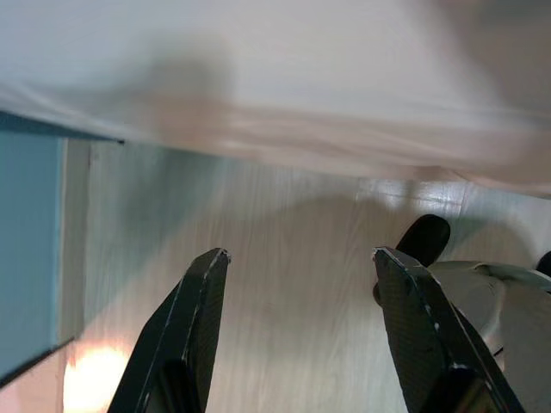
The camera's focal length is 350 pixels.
Input: depth of point (417, 305)
A rough figure will do.
Output: roughly 8 cm
Input: How far is point (310, 290) from where the picture was taken? A rough figure will do.
Output: roughly 65 cm
Input: Which is at less depth: point (445, 384) or point (404, 198)?
Output: point (445, 384)
Input: How far does the camera sit from point (295, 348)? A rough figure will do.
Output: roughly 67 cm
Input: distance from camera to point (274, 231)? A rough figure will do.
Output: roughly 65 cm
